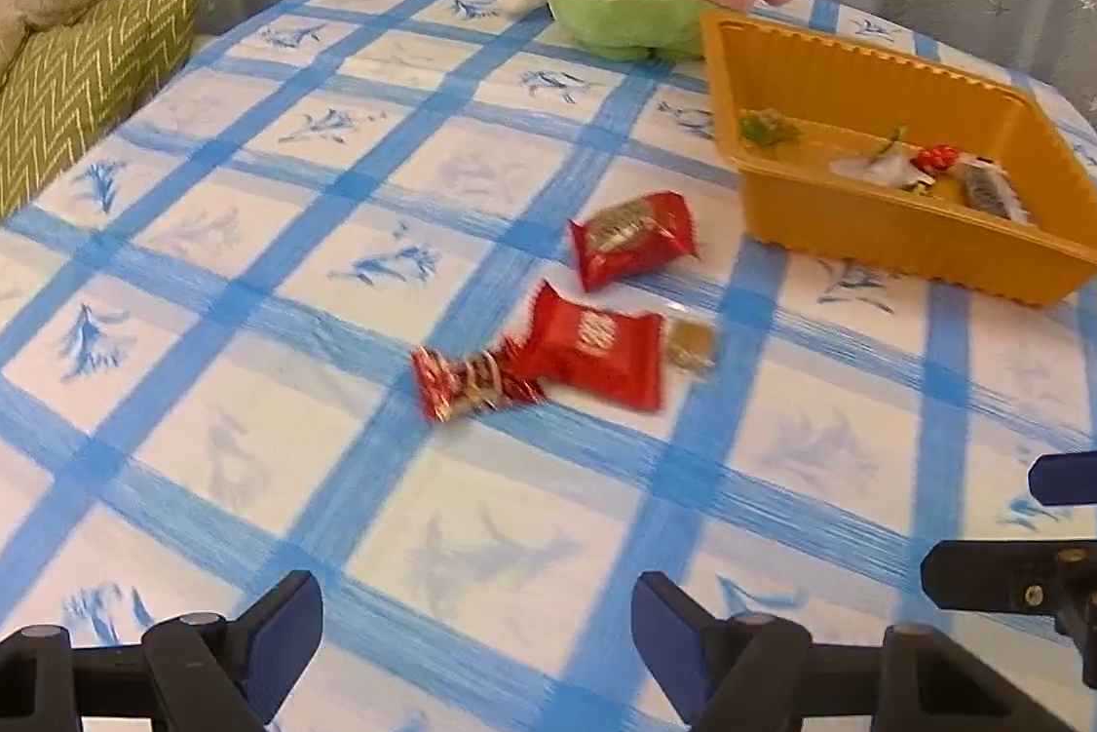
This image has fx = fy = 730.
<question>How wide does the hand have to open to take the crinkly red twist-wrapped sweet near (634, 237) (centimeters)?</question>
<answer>3.6 centimeters</answer>
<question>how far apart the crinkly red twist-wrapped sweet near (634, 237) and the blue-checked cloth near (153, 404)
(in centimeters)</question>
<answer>24.7 centimeters</answer>
